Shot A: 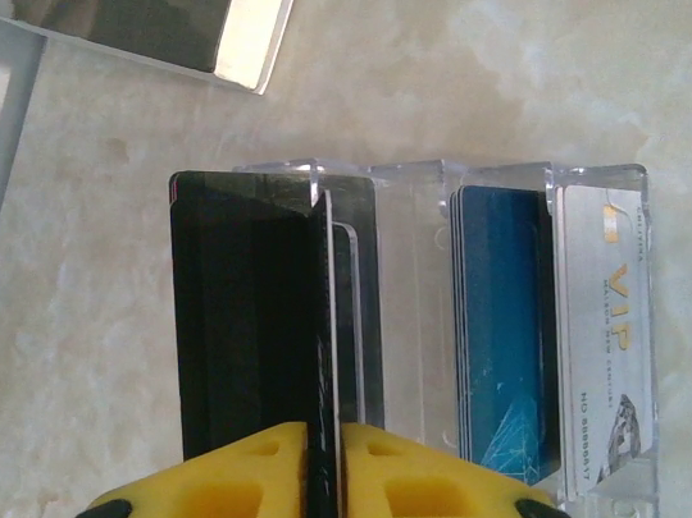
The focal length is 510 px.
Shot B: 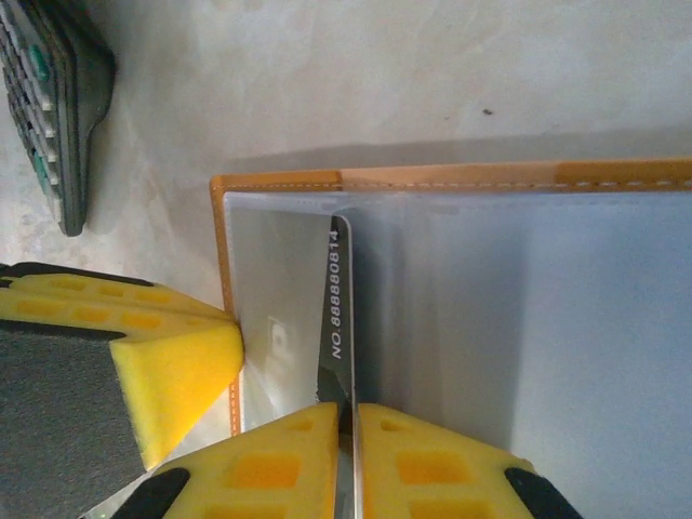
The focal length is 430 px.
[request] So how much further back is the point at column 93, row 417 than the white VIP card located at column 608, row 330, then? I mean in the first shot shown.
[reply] About 5.3 inches.
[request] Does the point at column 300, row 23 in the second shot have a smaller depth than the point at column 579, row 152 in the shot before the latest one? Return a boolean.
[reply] True
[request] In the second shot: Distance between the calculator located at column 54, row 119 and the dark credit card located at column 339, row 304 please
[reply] About 6.6 inches.
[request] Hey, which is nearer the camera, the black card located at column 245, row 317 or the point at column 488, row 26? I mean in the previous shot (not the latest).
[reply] The black card located at column 245, row 317.
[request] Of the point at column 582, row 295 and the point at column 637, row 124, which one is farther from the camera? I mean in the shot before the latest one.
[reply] The point at column 637, row 124.
